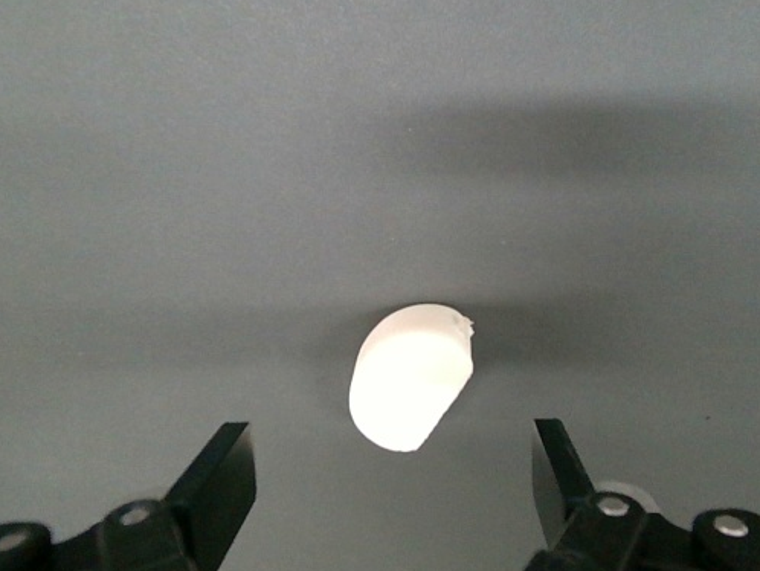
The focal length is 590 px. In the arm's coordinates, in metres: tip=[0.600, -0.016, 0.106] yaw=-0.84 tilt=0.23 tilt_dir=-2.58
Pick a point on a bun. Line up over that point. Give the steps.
Bun: pixel (412, 376)
Going straight down, the gripper lands at: (416, 318)
Offset right in the picture ~ 0.000 m
Offset up in the picture ~ -0.020 m
Picture right, in the arm's axes = (cos(yaw), sin(yaw)) = (cos(-0.84), sin(-0.84)) = (0.667, -0.745)
Picture up, in the arm's axes = (-sin(yaw), cos(yaw)) = (0.745, 0.667)
Move = offset right * picture right + offset up * picture up = 0.000 * (0.667, -0.745) + (-0.020) * (0.745, 0.667) = (-0.015, -0.013) m
Goal = tip + move = (0.600, -0.016) + (-0.015, -0.013) = (0.585, -0.029) m
Length of the move = sqrt((-0.015)**2 + (-0.013)**2) = 0.01985 m
Already lined up (within 0.02 m)? 0.01985 < 0.02, so yes
